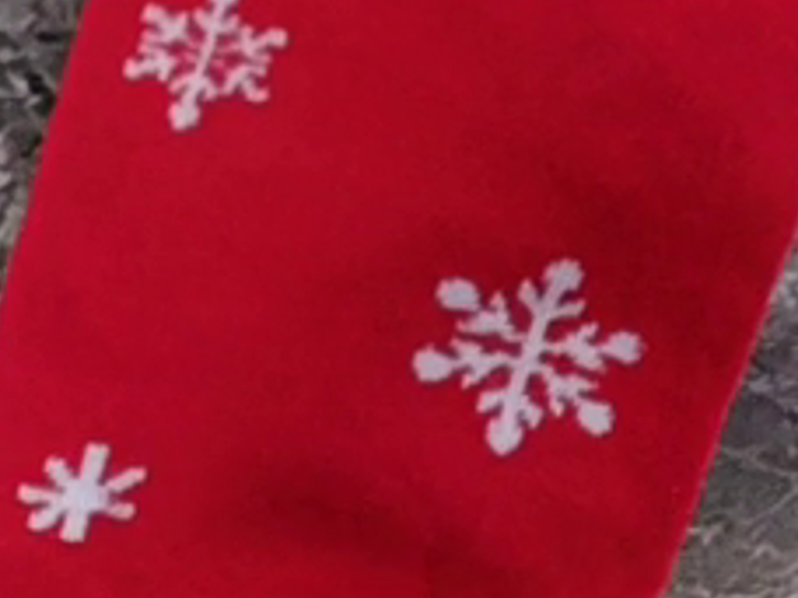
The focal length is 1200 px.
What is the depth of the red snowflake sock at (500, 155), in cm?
12.9
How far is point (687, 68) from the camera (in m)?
0.119
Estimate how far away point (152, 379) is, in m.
0.120
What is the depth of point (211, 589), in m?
0.120
